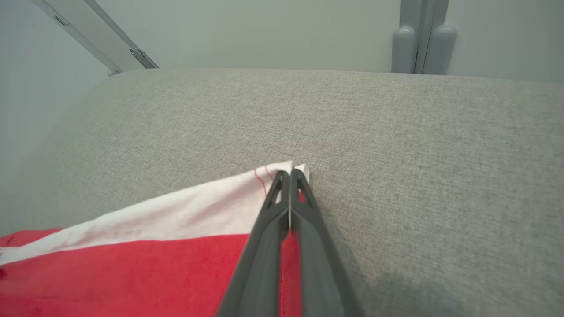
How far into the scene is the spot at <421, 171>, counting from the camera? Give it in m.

0.12 m

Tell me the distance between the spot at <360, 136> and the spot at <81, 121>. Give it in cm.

36 cm

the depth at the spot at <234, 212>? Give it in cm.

13 cm

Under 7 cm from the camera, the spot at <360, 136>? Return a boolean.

false

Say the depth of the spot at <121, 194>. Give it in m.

0.19 m

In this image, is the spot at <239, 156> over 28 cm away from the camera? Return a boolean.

false

